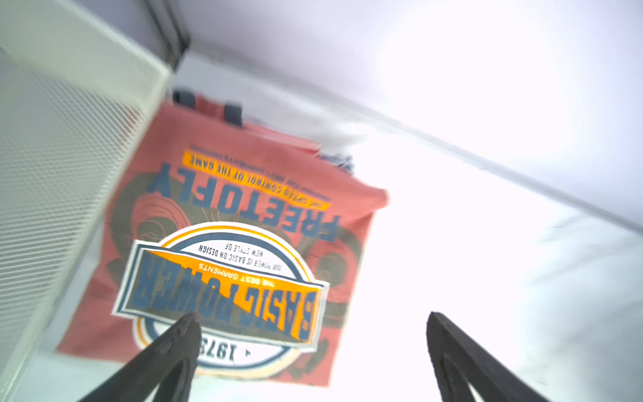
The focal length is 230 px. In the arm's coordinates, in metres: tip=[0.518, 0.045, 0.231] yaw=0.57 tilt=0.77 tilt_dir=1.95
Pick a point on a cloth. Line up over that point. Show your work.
Cloth: at (237, 222)
Spot straight below the gripper: (289, 295)
Offset right in the picture ≈ -0.053 m
Offset up in the picture ≈ 0.062 m
Picture right, in the arm's axes = (cos(yaw), sin(yaw)) = (cos(0.57), sin(0.57)) = (0.842, 0.540)
Picture up, in the arm's axes = (-sin(yaw), cos(yaw)) = (-0.540, 0.842)
Move = offset right × picture right + offset up × picture up = -0.053 × (0.842, 0.540) + 0.062 × (-0.540, 0.842) = (-0.078, 0.024) m
Target = tip + move = (0.518, 0.045) + (-0.078, 0.024) = (0.440, 0.069) m
Length of the move = √((-0.078)² + 0.024²) = 0.082 m
Already lined up (within 0.02 m)? 0.082 ≥ 0.02, so no
